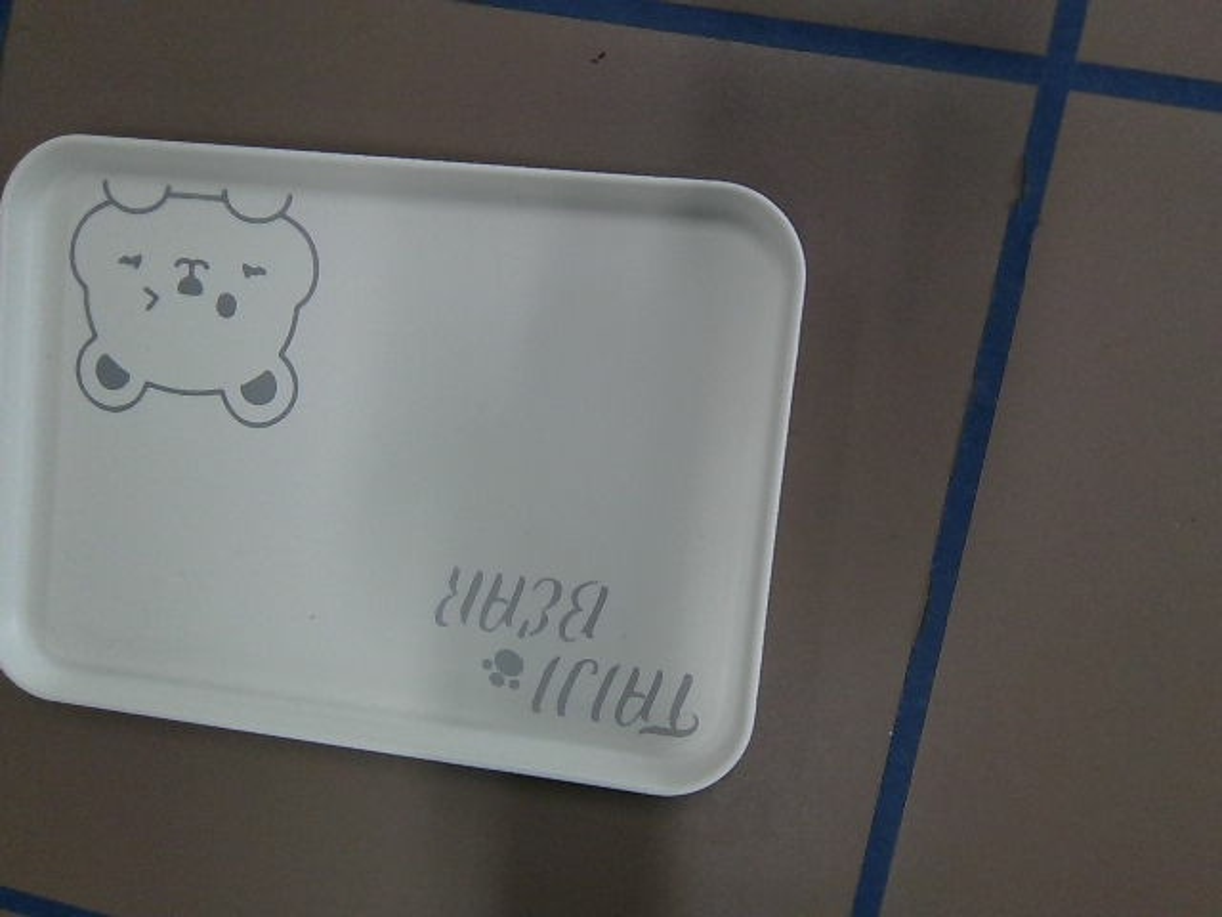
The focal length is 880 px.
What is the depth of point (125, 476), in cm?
35.2
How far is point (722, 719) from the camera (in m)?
0.33
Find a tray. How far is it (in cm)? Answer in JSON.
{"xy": [392, 453], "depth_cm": 34.0}
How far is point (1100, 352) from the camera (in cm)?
30.9
